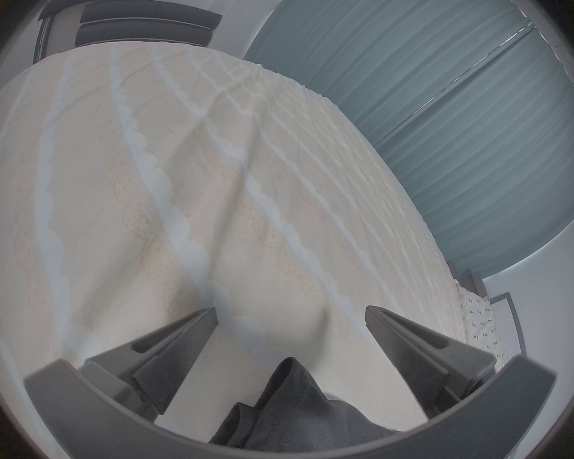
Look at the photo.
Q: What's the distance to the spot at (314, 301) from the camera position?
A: 12.7 centimetres
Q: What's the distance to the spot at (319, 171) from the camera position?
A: 23.9 centimetres
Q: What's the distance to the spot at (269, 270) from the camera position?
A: 11.7 centimetres
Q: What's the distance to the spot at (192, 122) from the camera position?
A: 13.4 centimetres
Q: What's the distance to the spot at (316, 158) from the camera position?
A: 25.7 centimetres
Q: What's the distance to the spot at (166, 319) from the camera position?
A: 6.6 centimetres
